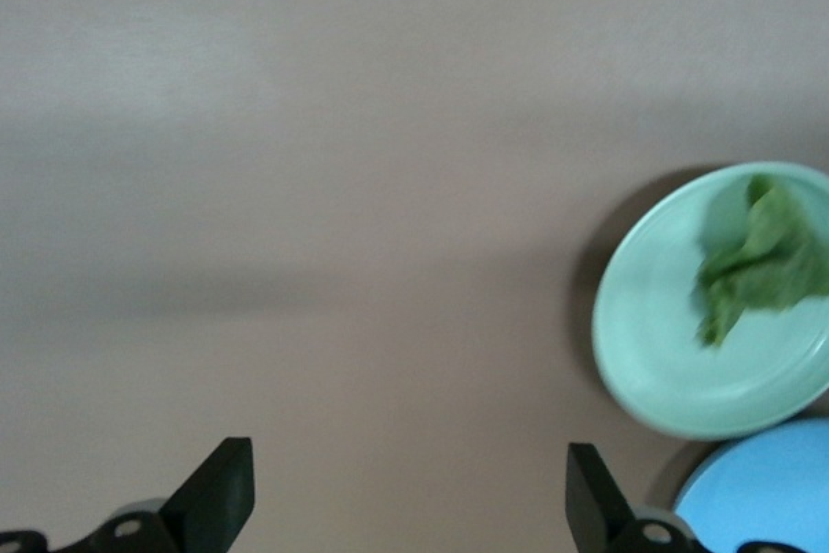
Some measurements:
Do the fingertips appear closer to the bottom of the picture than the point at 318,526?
No

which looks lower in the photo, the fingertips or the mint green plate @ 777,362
The fingertips

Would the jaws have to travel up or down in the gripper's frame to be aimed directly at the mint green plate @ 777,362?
Down

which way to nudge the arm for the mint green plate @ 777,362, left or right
Right

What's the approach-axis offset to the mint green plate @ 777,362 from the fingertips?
About 8 inches

